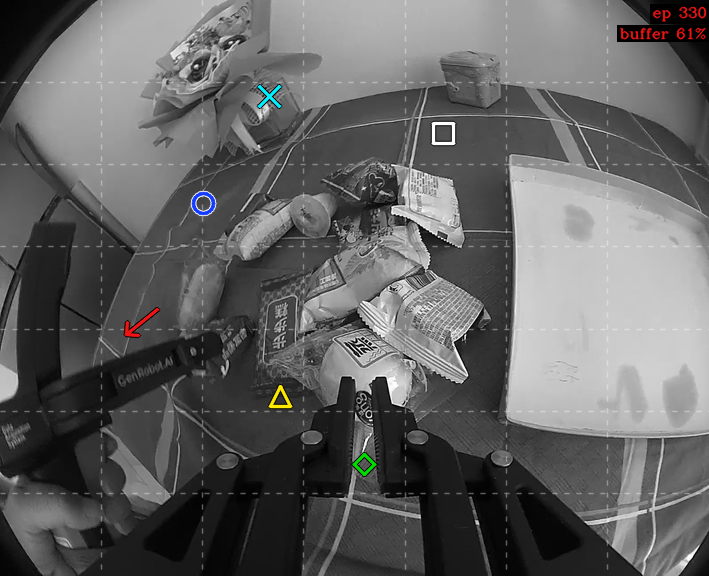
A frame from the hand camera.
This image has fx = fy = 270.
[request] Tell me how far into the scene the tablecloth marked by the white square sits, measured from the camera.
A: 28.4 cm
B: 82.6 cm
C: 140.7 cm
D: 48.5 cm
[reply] A
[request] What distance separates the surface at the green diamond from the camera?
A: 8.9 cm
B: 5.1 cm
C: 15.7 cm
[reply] C
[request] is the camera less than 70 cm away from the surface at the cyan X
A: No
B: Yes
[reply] B
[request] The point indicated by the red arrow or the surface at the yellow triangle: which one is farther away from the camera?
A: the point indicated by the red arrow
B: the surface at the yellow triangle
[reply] A
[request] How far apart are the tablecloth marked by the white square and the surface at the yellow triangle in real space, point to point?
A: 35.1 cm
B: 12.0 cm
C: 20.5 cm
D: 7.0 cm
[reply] A
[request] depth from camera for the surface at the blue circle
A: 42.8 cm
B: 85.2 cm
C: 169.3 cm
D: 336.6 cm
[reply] A
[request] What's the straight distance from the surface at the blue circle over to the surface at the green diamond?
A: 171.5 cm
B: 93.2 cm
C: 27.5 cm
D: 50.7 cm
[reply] D
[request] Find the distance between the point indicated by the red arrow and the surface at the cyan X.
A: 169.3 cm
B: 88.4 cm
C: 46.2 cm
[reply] C
